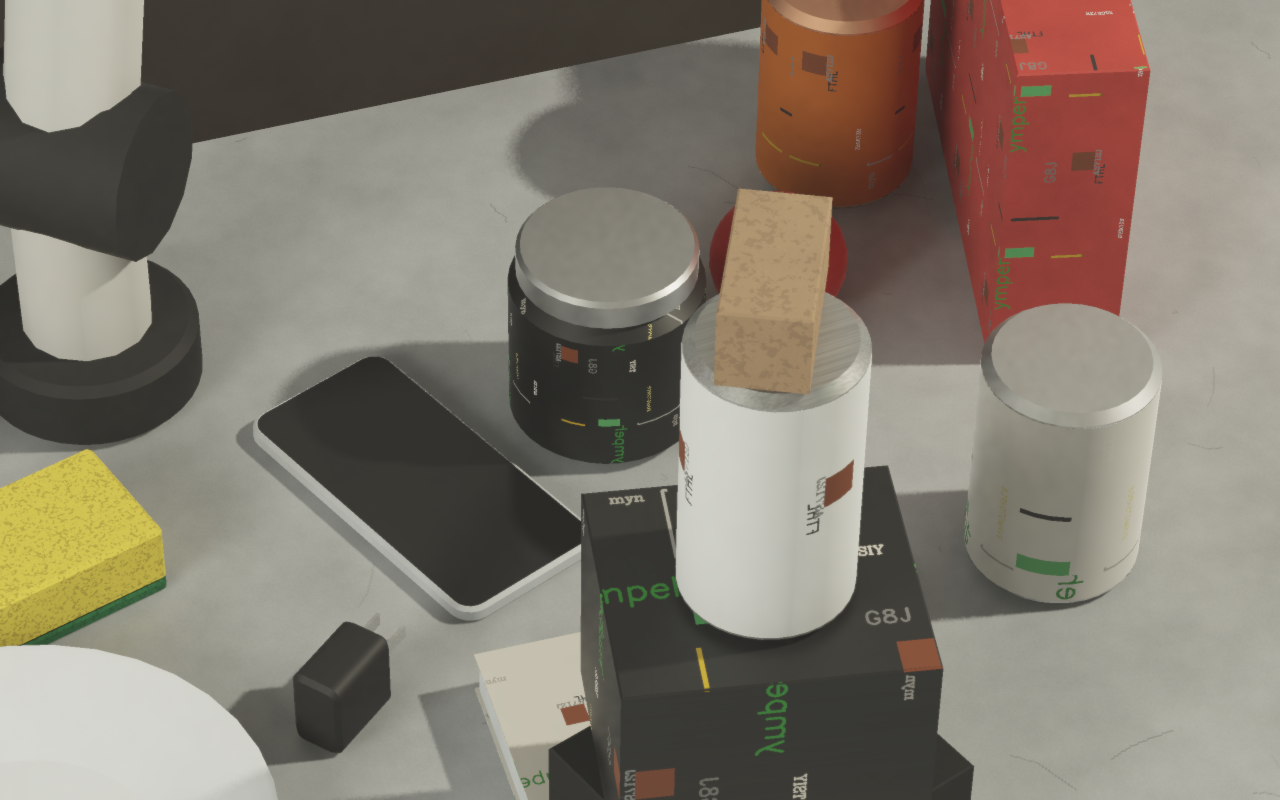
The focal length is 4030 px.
Determine whether the can at pixel (x=1061, y=452) is positioned at a distance of less than 1 metre from the camera. Yes or no? -> no
Report the depth value at pixel (x=526, y=786). Measure in m. -> Estimated at 1.6 metres.
I need the actual distance from the plug at pixel (x=344, y=684) to the box at pixel (x=772, y=291), not the on-screen one. Measure in m. -> Around 0.3 metres.
Quick one: depth of the box at pixel (x=772, y=291) in m? -> Looks like 1.4 metres.
